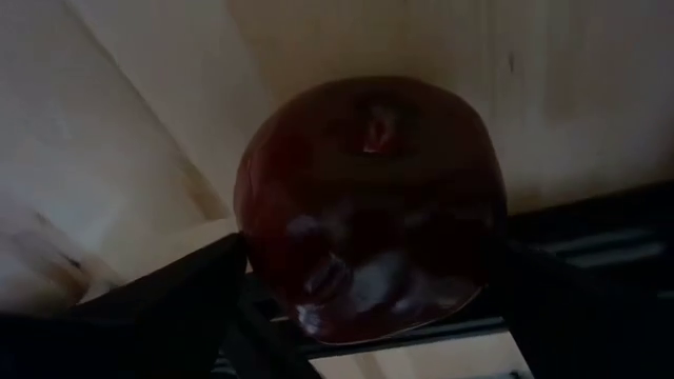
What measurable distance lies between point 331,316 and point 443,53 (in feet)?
0.304

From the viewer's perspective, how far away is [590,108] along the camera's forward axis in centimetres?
12.9

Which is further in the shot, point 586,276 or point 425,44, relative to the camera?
point 425,44

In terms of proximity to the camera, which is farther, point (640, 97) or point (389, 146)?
point (640, 97)

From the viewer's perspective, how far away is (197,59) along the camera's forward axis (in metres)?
0.117

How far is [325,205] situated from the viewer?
3.46 inches

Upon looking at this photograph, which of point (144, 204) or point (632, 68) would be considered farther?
point (144, 204)

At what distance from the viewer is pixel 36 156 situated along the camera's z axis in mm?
144

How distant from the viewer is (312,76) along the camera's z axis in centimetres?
12.1

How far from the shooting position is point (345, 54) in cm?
11.6

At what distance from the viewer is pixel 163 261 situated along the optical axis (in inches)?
7.36

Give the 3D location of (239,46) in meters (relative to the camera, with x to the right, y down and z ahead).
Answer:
(-0.034, -0.049, 0.115)

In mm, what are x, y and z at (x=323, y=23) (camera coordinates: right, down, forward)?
(-5, -55, 110)

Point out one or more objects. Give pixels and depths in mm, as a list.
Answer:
- dark red apple [369, 190]: 88 mm

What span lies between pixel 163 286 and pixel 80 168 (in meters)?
0.116

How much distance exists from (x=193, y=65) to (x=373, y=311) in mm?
101

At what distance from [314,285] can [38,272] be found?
198mm

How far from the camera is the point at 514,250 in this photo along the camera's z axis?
3.63 inches
